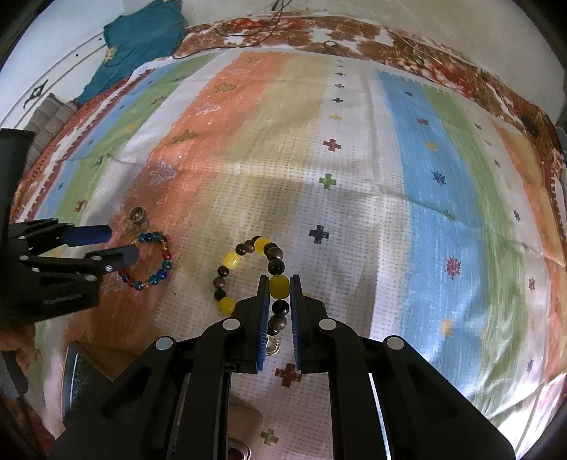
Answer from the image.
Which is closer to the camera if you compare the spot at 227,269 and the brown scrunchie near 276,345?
not found

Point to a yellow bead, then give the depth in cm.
279,286, 11.7 centimeters

